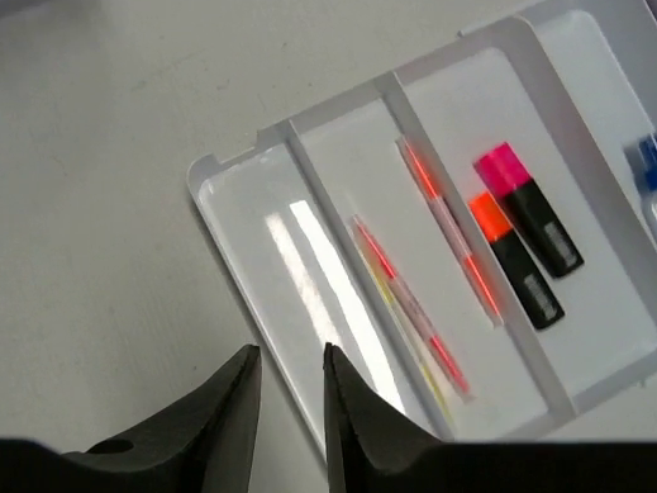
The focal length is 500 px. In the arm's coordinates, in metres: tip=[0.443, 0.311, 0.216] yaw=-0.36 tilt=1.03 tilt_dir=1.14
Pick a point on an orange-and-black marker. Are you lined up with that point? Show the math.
Orange-and-black marker: pixel (544, 311)
Spot straight below the gripper: (272, 367)
Gap right in the image ~ 0.188 m
Gap up in the image ~ 0.039 m
Image right, in the arm's axes = (cos(yaw), sin(yaw)) = (cos(-0.36), sin(-0.36)) = (0.936, -0.352)
Image up, in the arm's axes = (-sin(yaw), cos(yaw)) = (0.352, 0.936)
Move = gap right * image right + gap up * image up = 0.188 * (0.936, -0.352) + 0.039 * (0.352, 0.936) = (0.190, -0.030) m
Target = tip + move = (0.443, 0.311) + (0.190, -0.030) = (0.633, 0.281) m
Length of the move = sqrt(0.190**2 + (-0.030)**2) = 0.192 m
Lined up (within 0.02 m)? 0.192 >= 0.02, so no
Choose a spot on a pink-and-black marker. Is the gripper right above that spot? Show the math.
Pink-and-black marker: pixel (505, 175)
Spot straight below the gripper: (272, 367)
Gap right in the image ~ 0.163 m
Gap up in the image ~ 0.136 m
Image right, in the arm's axes = (cos(yaw), sin(yaw)) = (cos(-0.36), sin(-0.36)) = (0.936, -0.352)
Image up, in the arm's axes = (-sin(yaw), cos(yaw)) = (0.352, 0.936)
Move = gap right * image right + gap up * image up = 0.163 * (0.936, -0.352) + 0.136 * (0.352, 0.936) = (0.200, 0.070) m
Target = tip + move = (0.443, 0.311) + (0.200, 0.070) = (0.643, 0.381) m
Length of the move = sqrt(0.200**2 + 0.070**2) = 0.212 m
Lined up (within 0.02 m)? 0.212 >= 0.02, so no
